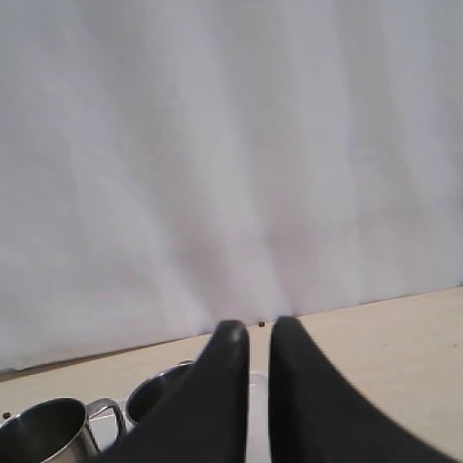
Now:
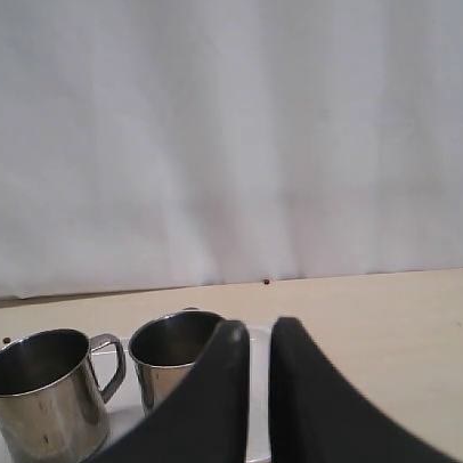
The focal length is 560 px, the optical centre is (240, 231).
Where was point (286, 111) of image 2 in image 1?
[260, 156]
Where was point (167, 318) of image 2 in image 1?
[162, 375]
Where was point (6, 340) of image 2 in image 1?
[5, 415]
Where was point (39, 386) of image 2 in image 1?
[39, 460]
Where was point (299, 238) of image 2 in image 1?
[288, 278]
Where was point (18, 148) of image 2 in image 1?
[2, 222]
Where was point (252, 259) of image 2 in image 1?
[244, 303]
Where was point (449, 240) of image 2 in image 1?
[435, 262]
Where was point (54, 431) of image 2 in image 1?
out of view
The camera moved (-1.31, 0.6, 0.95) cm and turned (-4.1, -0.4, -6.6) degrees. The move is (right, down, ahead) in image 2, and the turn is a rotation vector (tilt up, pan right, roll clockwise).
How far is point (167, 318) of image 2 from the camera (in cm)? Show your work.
Same point in image 1: (162, 375)
Lens distortion: small
Corrected for the turn = (162, 375) rotated by (4.1, 0.4, 6.6) degrees = (154, 323)
Disparity in x = 154 - 167 = -13 px
Pixels from centre = 154 - 240 = -86 px
Depth = (focal length * move right - pixels from centre * move ahead) / disparity = (560 * (-1.31) - (-86) * 0.95) / (-13) = (-733.6 - (-81.7)) / (-13) = -651.9 / (-13) = 50.1 cm
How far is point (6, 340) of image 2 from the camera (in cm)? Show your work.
Same point in image 1: (5, 415)
Lens distortion: small
Corrected for the turn = (5, 415) rotated by (4.1, 0.4, 6.6) degrees = (-3, 344)
Disparity in x = -3 - 6 = -9 px, too small to triangulate
Depth by eye ~ 64.9 cm
